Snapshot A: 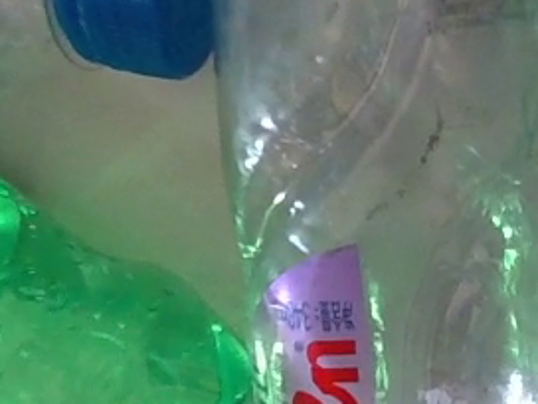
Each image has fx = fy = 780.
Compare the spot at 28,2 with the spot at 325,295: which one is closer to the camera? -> The spot at 325,295
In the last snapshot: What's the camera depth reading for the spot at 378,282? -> Approx. 108 mm
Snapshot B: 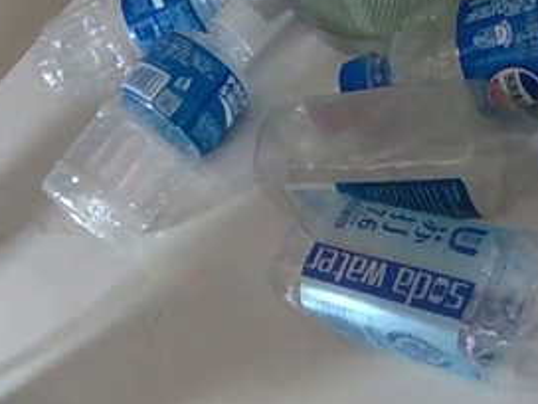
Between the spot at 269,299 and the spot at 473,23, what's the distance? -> Approx. 168 mm
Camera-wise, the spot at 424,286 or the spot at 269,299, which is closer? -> The spot at 424,286
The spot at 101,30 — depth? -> Approx. 522 mm
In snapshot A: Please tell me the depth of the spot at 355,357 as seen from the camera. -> Approx. 109 mm
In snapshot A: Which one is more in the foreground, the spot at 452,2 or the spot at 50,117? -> The spot at 452,2
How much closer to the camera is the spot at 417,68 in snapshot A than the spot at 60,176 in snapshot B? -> 343 mm
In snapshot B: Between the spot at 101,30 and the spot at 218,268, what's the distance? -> Approx. 189 mm
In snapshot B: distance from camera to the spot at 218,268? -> Approx. 433 mm
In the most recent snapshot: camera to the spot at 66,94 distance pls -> Approx. 550 mm
